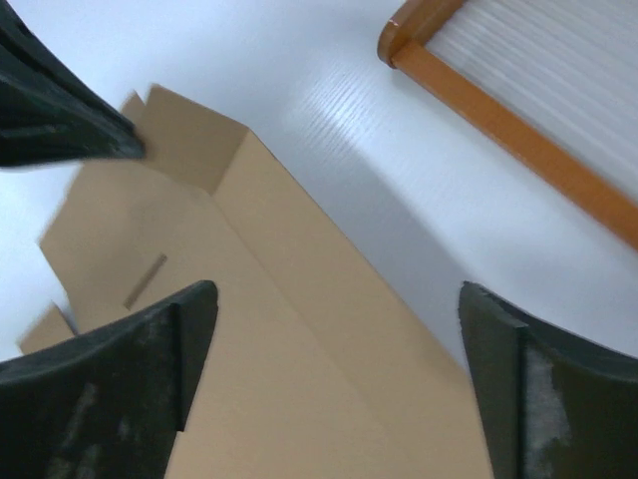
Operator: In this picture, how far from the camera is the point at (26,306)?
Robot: 40.6 centimeters
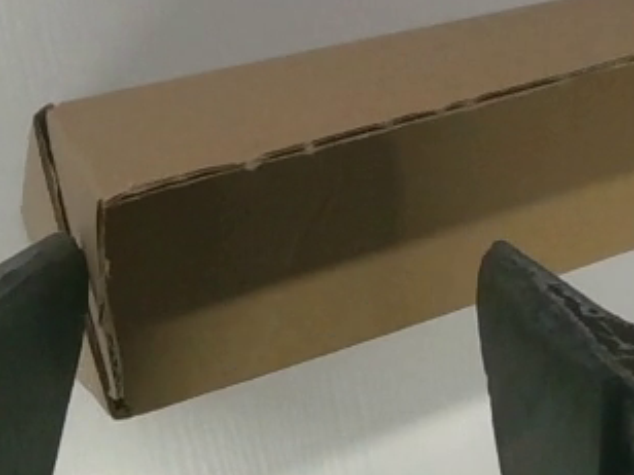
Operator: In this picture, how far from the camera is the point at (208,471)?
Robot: 36.2 centimeters
